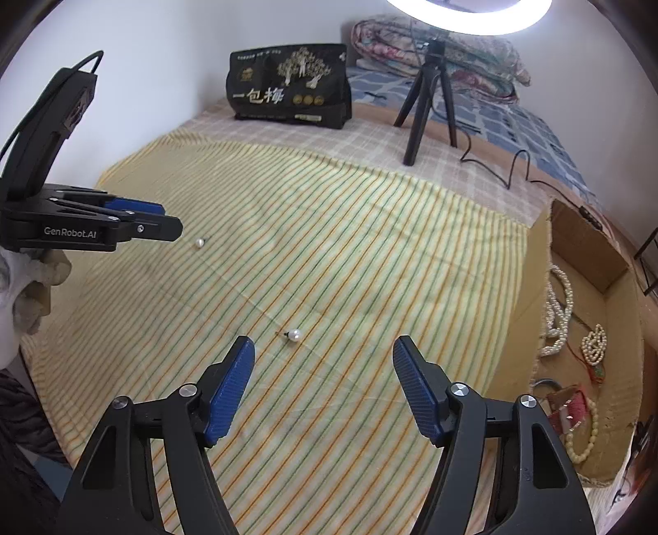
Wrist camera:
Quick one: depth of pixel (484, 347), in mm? 163 millimetres
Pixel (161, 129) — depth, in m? 0.394 metres
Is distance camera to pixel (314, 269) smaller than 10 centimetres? No
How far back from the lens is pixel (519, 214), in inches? 10.1 inches
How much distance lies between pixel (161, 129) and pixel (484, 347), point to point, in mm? 640 millimetres
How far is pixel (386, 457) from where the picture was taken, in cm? 12.7 centimetres
